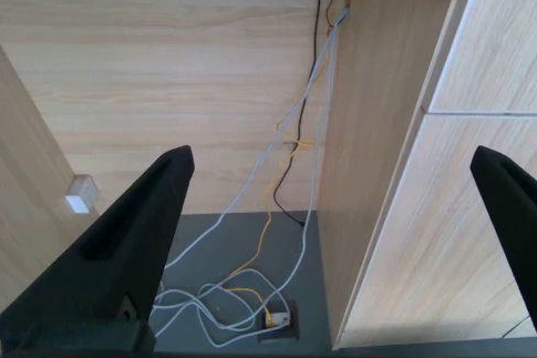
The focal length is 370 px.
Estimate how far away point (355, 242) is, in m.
0.691
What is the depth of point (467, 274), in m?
0.681
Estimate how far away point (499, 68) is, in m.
0.358
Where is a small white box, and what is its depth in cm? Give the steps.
Pixel: (81, 196)
Edge pixels: (74, 210), (91, 176)
Size in pixels = √((91 - 74)² + (210 - 176)²) = 38 px
True size ≈ 10.5 cm
Distance from the camera = focal length × true size / size in pixels = 370 × 10.5 / 38 = 102.2 cm
